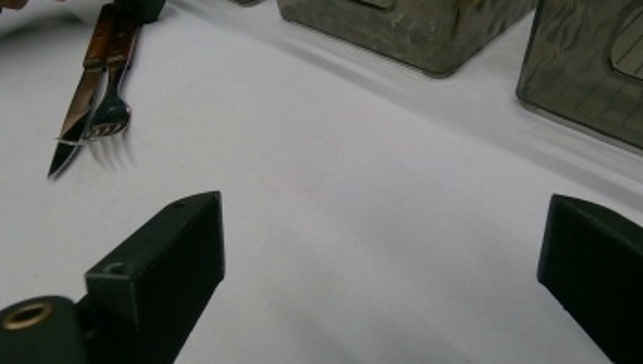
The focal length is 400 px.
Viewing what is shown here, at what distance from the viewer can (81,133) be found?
0.238 m

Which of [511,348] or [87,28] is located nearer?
[511,348]

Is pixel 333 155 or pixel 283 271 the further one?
pixel 333 155

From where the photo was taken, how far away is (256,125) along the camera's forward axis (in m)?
0.218

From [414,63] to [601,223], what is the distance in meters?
0.170

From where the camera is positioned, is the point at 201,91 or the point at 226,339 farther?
the point at 201,91

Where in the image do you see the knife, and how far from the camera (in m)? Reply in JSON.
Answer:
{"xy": [76, 127], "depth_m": 0.242}

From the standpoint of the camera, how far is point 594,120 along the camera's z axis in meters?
0.172

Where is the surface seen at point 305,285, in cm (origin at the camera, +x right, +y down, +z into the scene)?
(-0.6, 3.9, 14.9)

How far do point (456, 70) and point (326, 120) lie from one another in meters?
0.081

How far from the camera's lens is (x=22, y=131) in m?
0.254

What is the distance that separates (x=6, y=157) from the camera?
0.238m

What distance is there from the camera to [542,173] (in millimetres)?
163

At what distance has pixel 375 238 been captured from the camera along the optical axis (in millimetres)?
157

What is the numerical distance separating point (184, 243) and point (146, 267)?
13 millimetres

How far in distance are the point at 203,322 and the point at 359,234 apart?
0.067m

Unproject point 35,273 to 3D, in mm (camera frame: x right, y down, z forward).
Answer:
(-122, 39, 176)

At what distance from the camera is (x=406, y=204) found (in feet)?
0.543
